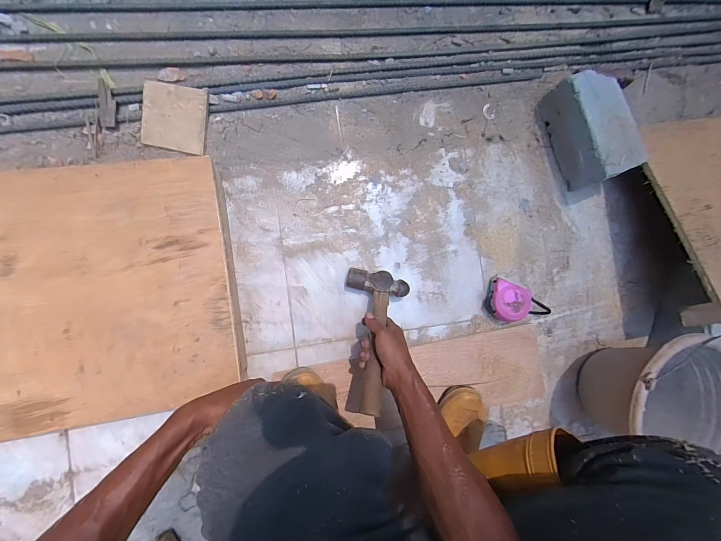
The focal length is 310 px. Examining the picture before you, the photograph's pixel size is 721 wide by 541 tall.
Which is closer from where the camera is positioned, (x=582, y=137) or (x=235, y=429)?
(x=235, y=429)

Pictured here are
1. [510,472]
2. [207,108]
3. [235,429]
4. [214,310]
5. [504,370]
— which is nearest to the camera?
[235,429]

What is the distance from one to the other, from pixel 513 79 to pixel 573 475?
73.7 centimetres

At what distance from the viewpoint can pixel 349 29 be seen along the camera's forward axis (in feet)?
2.10

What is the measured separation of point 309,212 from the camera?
0.61 m

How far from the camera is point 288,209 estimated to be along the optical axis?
609 millimetres

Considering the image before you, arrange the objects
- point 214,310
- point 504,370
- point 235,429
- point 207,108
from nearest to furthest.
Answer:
point 235,429, point 214,310, point 207,108, point 504,370

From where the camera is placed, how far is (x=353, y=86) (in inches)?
24.83

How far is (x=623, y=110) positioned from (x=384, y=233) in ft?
1.72

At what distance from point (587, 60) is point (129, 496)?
3.639ft

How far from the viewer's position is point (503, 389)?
63.7cm

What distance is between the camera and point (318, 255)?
61.2 centimetres

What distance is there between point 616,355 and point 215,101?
95.8 centimetres

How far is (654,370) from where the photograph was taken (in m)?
0.50

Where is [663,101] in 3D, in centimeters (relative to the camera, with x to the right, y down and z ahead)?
(73.6, -41.0, 75.6)

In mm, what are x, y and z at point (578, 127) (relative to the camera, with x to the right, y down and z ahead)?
(437, -287, 625)

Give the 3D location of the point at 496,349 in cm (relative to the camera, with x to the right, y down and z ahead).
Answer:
(27.9, 16.3, 63.8)

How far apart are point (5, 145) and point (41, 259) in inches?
9.64

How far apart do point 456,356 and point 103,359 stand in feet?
1.99

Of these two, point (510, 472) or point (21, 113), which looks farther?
point (21, 113)

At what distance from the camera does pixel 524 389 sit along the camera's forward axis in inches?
25.29

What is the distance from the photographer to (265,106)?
1.989 ft

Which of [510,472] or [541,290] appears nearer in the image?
[510,472]
